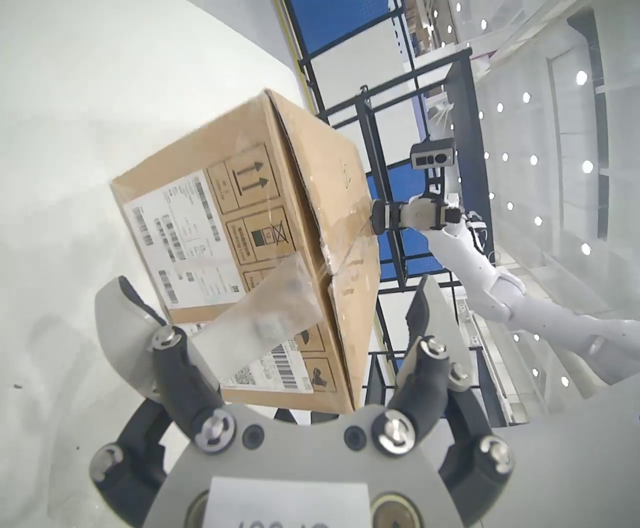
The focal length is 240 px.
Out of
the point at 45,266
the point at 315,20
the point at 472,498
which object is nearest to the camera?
the point at 472,498

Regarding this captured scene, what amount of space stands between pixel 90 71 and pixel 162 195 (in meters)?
0.139

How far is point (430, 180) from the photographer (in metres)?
0.421

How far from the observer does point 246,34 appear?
1.700 m

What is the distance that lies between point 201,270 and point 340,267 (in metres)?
0.112

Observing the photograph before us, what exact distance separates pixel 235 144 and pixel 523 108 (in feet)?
19.501

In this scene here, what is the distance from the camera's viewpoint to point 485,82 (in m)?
3.867

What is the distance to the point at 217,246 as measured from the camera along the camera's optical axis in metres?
0.180

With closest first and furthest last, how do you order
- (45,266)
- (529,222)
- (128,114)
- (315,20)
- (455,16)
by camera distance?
1. (45,266)
2. (128,114)
3. (315,20)
4. (455,16)
5. (529,222)

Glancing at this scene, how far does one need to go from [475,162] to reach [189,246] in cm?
95.5

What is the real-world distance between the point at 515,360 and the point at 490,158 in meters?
3.892

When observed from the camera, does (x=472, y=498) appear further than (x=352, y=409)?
No

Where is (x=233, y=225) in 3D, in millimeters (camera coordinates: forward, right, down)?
(169, -51, -30)

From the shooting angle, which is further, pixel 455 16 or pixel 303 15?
pixel 455 16

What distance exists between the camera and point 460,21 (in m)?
3.415

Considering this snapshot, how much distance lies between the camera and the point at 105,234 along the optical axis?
19.0 cm

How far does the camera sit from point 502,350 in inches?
175.99

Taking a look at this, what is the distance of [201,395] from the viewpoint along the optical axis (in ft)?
0.227

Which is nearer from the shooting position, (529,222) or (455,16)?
(455,16)

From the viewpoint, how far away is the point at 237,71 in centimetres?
39.9

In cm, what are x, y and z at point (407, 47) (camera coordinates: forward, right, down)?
(221.9, 100.4, -217.7)

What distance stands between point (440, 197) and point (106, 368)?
497 mm

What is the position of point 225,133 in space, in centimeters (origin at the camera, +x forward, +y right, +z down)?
(14.8, -5.0, -8.5)
